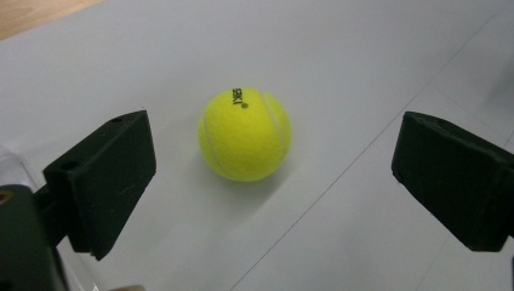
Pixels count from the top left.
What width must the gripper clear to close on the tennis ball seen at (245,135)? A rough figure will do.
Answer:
63mm
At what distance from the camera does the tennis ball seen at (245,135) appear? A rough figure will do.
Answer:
159mm
